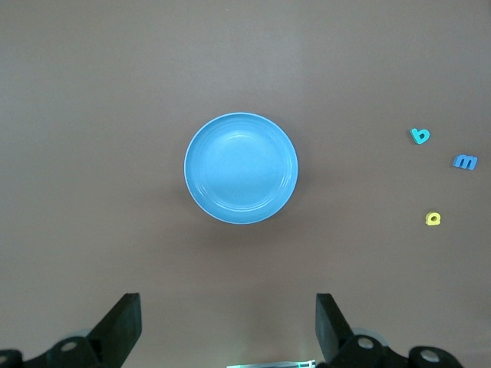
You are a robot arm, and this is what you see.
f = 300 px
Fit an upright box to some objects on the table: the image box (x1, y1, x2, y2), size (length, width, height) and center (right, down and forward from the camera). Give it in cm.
1. blue plate: [184, 113, 298, 224]; [19.2, 19.1, 2.0]; [-0.8, -2.6, 53.1] cm

